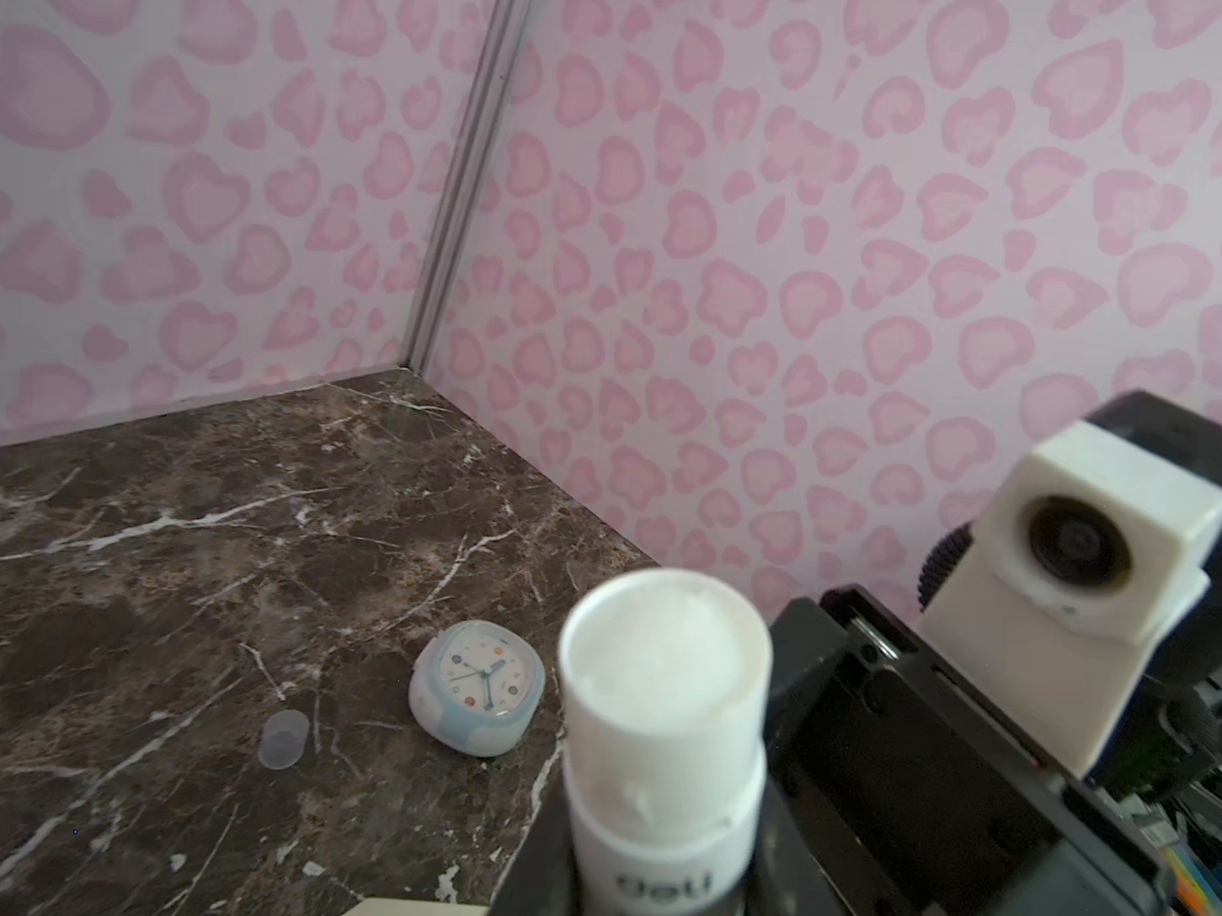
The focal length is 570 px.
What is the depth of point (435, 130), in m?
0.683
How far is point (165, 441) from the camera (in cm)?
52.0
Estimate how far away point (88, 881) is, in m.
0.292
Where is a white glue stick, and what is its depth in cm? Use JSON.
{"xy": [666, 641], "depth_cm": 6.4}
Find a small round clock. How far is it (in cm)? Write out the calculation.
Pixel: (475, 673)
Opposite edges: (418, 658), (532, 715)
Size in the image = √((532 - 418)² + (715 - 658)²) = 127 px
Real size ≈ 9.8 cm
Distance = focal length · real size / size in the image = 570 · 9.8 / 127 = 44.0 cm
